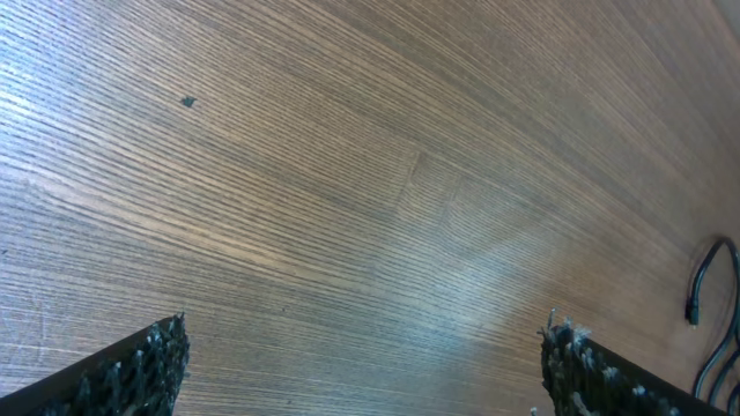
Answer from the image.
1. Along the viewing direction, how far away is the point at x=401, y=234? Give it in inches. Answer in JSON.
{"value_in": 9.1}
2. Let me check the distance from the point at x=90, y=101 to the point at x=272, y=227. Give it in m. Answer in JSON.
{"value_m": 0.095}
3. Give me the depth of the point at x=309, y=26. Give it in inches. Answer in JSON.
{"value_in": 7.6}
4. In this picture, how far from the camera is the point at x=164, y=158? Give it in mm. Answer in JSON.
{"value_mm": 170}
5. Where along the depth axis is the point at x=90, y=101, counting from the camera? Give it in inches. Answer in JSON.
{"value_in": 6.1}
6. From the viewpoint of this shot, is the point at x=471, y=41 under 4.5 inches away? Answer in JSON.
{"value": false}
